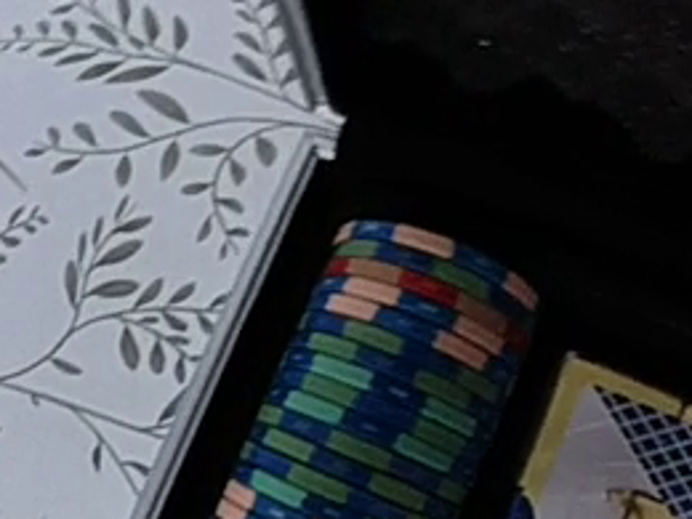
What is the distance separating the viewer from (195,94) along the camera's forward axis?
0.207 meters

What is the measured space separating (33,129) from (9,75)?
1.8cm

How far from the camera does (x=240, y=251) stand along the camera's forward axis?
0.641 ft

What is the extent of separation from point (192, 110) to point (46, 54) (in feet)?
0.139

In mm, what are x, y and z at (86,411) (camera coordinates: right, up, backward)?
(-55, -32, -186)

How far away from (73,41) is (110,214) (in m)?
0.048

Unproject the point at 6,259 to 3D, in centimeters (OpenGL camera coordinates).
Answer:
(-7.7, 0.0, -19.7)

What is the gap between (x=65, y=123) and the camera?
0.206 m

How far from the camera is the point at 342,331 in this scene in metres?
0.146

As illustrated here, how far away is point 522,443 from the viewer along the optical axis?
151 millimetres

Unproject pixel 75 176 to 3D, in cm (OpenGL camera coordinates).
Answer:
(-6.2, 1.9, -20.2)

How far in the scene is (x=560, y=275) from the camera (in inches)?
5.96

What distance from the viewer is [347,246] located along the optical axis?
15.4cm

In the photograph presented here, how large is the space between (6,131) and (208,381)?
0.093 metres

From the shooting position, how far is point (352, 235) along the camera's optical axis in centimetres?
15.5

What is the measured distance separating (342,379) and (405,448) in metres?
0.015

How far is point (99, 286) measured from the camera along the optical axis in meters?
0.194
